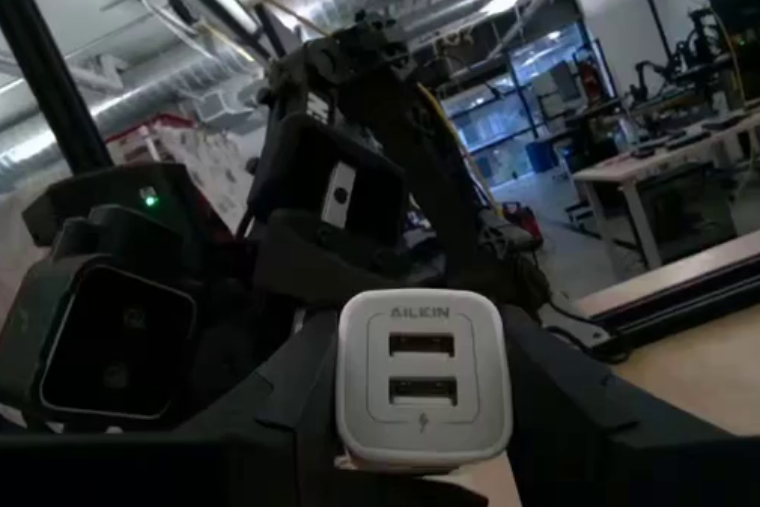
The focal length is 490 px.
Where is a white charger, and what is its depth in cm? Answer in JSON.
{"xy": [422, 391], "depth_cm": 8.7}
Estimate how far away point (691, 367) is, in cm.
43.6
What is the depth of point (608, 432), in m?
0.058
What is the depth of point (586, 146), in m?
3.901
